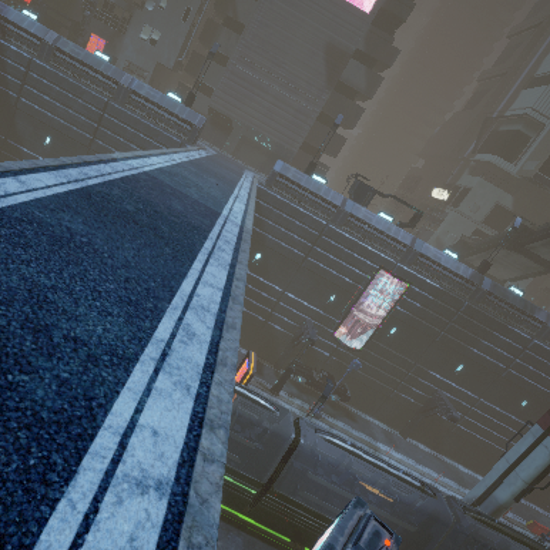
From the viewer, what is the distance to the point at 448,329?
37177 millimetres

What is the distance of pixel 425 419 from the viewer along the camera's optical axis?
39.5 m

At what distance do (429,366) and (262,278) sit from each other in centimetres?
1508

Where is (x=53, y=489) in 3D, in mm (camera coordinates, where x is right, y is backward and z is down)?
(-1446, -2700, 1401)

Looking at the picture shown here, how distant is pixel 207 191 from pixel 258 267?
18.5 m

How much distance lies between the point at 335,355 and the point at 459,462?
14.7 meters

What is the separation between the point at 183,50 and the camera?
4374cm

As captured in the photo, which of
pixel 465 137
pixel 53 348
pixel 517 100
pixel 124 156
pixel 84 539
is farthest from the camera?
pixel 465 137

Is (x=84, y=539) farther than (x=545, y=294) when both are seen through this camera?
No

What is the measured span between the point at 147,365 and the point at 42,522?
2.20m

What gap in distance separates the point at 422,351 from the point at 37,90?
1376 inches

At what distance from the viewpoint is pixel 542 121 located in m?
52.5

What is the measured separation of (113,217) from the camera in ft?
27.5

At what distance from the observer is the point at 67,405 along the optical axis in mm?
3428

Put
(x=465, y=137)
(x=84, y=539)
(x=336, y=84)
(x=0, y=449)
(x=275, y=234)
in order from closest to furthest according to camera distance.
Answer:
1. (x=84, y=539)
2. (x=0, y=449)
3. (x=275, y=234)
4. (x=336, y=84)
5. (x=465, y=137)

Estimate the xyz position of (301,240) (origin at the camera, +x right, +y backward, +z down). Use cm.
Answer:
(166, -3488, -247)

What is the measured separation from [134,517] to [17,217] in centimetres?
484

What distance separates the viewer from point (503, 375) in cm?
3837

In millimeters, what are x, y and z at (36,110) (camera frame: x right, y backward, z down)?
(-17393, -31508, -11876)

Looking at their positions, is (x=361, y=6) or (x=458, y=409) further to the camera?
(x=361, y=6)

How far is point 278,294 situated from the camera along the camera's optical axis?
35.9m

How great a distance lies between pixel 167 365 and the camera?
482 centimetres

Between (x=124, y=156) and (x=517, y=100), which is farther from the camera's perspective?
(x=517, y=100)
